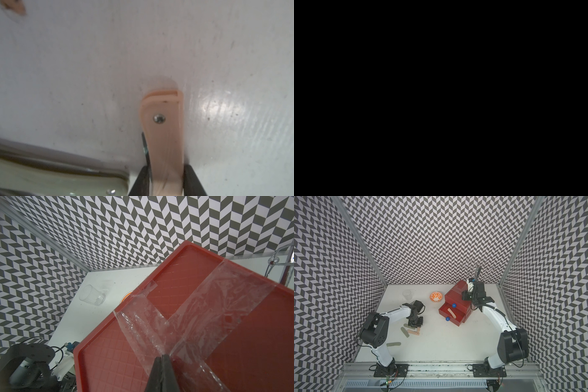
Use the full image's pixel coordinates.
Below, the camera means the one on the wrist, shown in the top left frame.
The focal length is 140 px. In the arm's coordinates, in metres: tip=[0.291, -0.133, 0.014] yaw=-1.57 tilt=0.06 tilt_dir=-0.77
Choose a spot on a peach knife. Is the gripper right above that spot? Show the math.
Peach knife: at (164, 145)
Spot straight below the gripper: (155, 165)
Gap right in the image ≈ 0.004 m
Gap up in the image ≈ 0.029 m
Image right, in the arm's axes = (cos(yaw), sin(yaw)) = (cos(-1.57), sin(-1.57)) = (0.001, -1.000)
Image up, in the arm's axes = (-sin(yaw), cos(yaw)) = (1.000, 0.001)
Move = gap right × image right + gap up × image up = 0.004 × (0.001, -1.000) + 0.029 × (1.000, 0.001) = (0.029, -0.004) m
Target = tip + move = (0.291, -0.133) + (0.029, -0.004) = (0.320, -0.137) m
Distance to move = √(0.029² + (-0.004)²) = 0.029 m
Lined up (within 0.02 m)? 0.029 ≥ 0.02, so no
